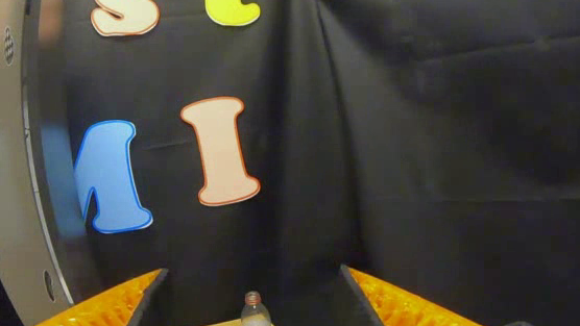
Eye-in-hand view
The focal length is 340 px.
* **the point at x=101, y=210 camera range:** 693 mm
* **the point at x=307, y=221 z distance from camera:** 861 mm
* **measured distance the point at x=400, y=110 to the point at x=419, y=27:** 222 mm
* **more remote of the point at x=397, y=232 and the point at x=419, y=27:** The point at x=397, y=232
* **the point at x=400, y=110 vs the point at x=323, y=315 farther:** The point at x=323, y=315
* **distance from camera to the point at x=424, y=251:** 726 mm
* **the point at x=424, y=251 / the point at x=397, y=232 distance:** 85 mm
